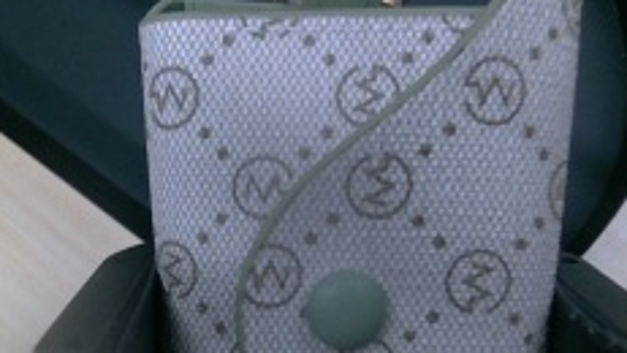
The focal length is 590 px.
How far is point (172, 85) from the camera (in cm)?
7.2
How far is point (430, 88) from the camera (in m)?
0.067
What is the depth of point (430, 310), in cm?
7.3
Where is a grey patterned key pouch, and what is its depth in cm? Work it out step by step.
Location: (359, 128)
Endpoints: (158, 267), (555, 267)
Size in pixels = 555 − 158 = 397 px
Actual size ≈ 5.1 cm
Distance from the camera = focal length × actual size ÷ size in pixels = 590 × 5.1 ÷ 397 = 7.6 cm
